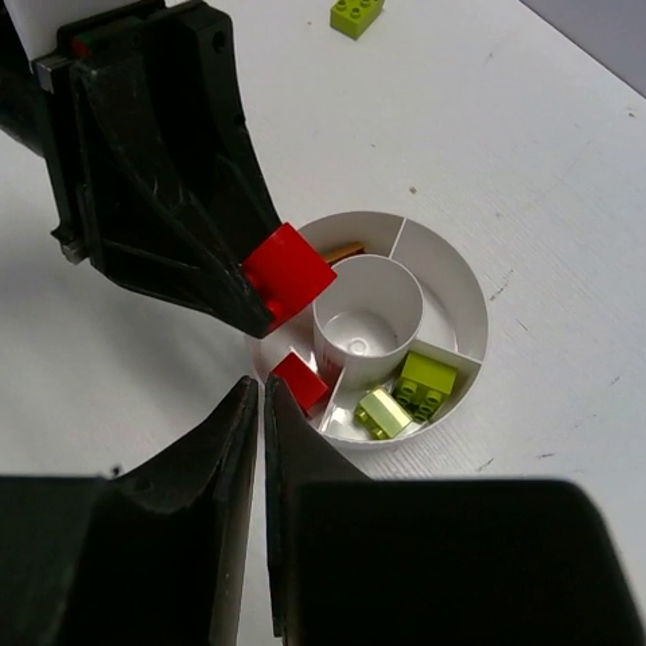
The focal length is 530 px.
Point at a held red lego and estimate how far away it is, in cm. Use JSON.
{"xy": [287, 269], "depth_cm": 22.5}
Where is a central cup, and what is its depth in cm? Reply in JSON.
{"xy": [372, 316], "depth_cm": 37.2}
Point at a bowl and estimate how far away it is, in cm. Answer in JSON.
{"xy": [466, 288], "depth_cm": 33.6}
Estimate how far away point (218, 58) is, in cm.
20.4
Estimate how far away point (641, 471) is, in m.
0.37
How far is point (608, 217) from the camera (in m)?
0.43
